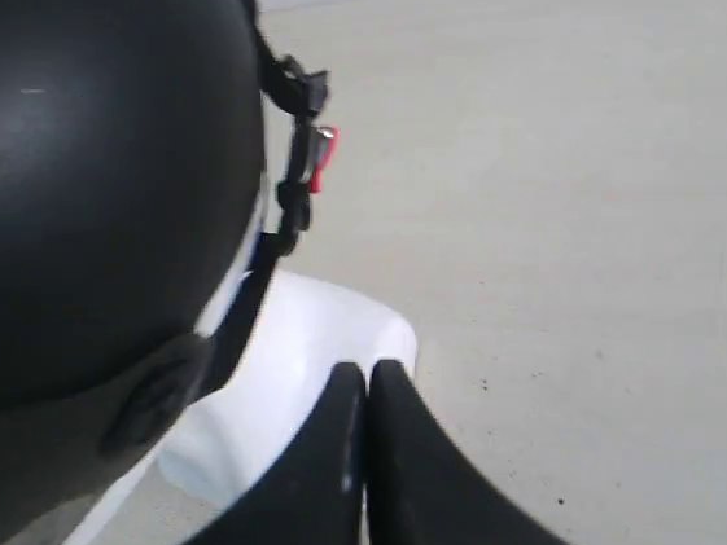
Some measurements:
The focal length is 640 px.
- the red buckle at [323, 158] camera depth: 26.7 centimetres.
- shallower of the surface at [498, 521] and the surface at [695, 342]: The surface at [498, 521].
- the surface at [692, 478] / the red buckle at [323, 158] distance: 25.6 centimetres.
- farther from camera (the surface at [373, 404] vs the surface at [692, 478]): The surface at [692, 478].
